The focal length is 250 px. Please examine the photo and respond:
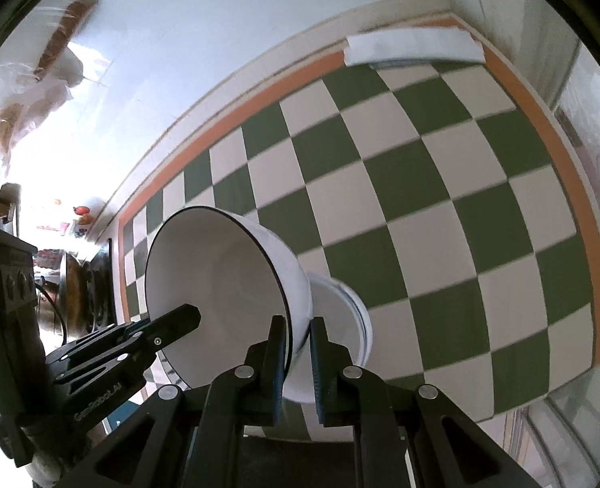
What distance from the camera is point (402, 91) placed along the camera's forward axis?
24.9 cm

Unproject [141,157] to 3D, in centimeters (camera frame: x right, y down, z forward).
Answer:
(-35.4, -20.0, 45.4)

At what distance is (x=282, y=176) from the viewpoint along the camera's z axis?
31.4 centimetres

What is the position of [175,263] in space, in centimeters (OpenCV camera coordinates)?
(-8.2, 1.2, 15.0)

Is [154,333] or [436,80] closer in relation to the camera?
[154,333]

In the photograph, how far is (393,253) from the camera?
0.238 meters

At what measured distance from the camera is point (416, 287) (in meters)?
0.223

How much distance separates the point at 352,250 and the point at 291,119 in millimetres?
204

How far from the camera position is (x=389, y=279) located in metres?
0.237

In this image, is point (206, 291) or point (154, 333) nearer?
point (154, 333)

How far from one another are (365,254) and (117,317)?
661 mm

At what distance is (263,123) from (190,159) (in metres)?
0.172

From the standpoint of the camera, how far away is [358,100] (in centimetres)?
27.6

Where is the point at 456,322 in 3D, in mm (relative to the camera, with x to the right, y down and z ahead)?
(151, 73, 197)

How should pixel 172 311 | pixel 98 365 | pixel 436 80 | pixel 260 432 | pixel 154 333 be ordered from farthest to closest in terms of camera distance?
pixel 260 432 > pixel 436 80 > pixel 172 311 > pixel 154 333 > pixel 98 365

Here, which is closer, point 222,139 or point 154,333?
point 154,333

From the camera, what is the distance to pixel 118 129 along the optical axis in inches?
13.86

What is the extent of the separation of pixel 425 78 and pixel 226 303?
336 mm

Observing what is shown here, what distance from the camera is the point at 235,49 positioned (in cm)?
29.3

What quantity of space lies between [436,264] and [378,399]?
0.630 ft

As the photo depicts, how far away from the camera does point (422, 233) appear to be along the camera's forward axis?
0.226 m

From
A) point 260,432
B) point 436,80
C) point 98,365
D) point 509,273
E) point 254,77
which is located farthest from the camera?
point 254,77

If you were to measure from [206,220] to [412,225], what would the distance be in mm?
192
